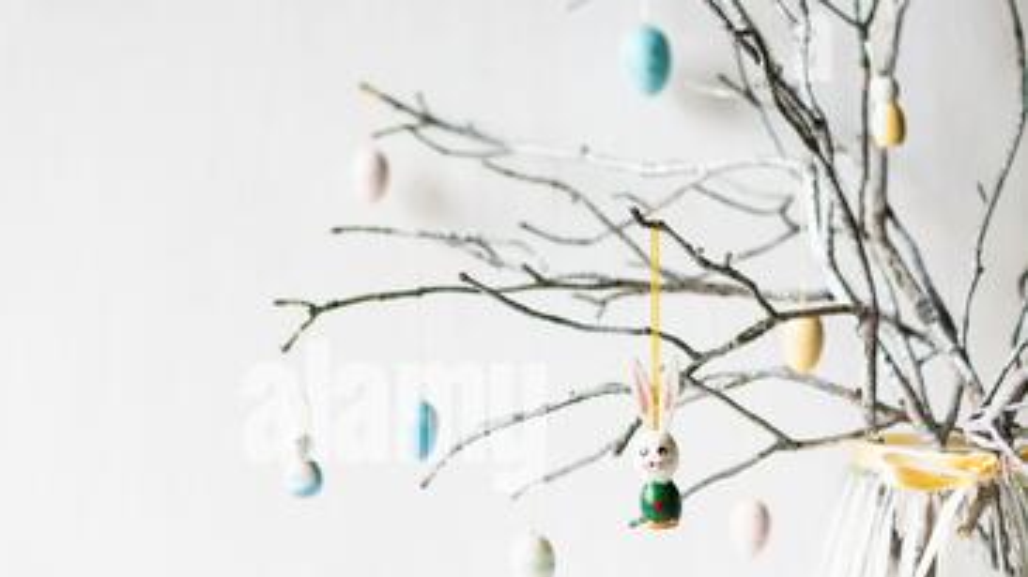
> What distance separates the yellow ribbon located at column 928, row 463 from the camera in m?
1.27
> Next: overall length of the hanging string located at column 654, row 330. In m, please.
0.10
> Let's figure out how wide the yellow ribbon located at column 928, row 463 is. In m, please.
0.02
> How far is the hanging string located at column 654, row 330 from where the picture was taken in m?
1.24
